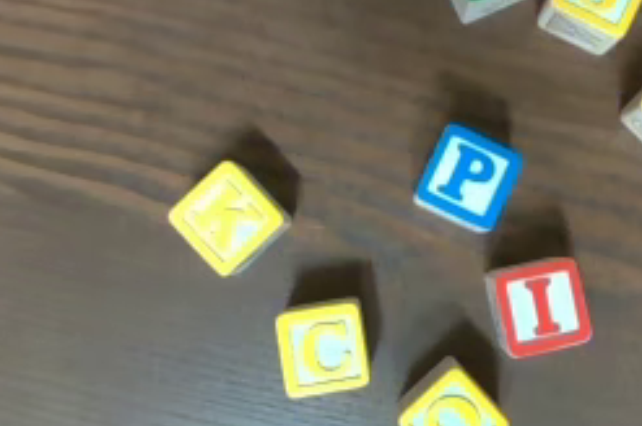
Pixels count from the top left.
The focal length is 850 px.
In a mirror-image copy of the picture, is the yellow block at (318, 331) farther right than the blue block at (474, 170)?
Yes
Tap the yellow block at (318, 331) on its right side, camera view. Does the yellow block at (318, 331) end up closer or farther, relative to the blue block at (474, 170)?
Farther
